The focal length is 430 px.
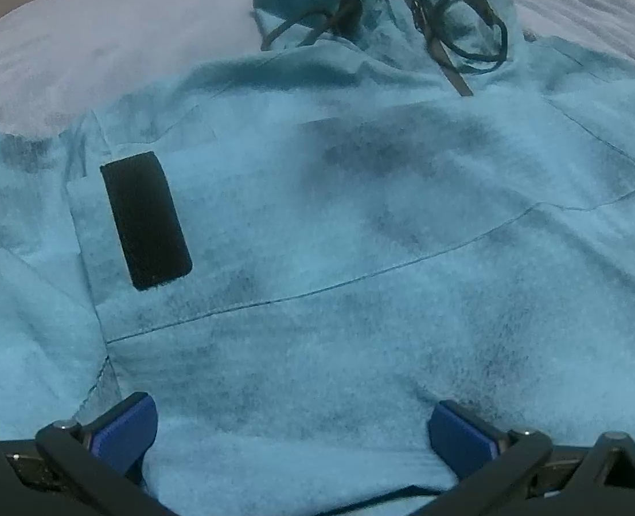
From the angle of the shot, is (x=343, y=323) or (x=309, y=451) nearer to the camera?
(x=309, y=451)

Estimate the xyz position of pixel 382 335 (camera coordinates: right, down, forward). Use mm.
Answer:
(26, 30, 167)

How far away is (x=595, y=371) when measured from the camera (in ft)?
0.511

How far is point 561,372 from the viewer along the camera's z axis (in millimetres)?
156

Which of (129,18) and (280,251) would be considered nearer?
(280,251)

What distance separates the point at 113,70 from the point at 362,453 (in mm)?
363

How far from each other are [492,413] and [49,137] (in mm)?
315

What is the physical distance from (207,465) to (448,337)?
0.106m

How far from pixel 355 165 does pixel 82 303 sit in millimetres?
140

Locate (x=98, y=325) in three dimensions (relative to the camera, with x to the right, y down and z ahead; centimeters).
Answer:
(-8.1, 2.4, 14.2)

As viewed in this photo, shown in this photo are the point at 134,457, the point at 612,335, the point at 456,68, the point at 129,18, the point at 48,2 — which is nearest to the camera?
the point at 134,457

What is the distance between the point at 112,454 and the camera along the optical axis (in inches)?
3.78

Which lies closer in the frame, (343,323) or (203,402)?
(203,402)

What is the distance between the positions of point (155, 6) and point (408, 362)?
559 millimetres

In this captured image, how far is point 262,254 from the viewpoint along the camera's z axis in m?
0.180

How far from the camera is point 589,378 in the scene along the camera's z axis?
0.503 feet

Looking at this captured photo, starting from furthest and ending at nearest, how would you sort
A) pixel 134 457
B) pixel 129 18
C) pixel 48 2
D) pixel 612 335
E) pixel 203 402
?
pixel 48 2 → pixel 129 18 → pixel 612 335 → pixel 203 402 → pixel 134 457

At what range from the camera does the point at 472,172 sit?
0.212 m

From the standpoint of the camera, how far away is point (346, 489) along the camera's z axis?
0.115 meters

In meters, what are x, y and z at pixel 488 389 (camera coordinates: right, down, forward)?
(0.067, 0.049, 0.152)

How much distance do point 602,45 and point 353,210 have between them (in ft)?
1.584

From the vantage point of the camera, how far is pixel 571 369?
157 mm

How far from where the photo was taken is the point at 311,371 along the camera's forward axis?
151mm
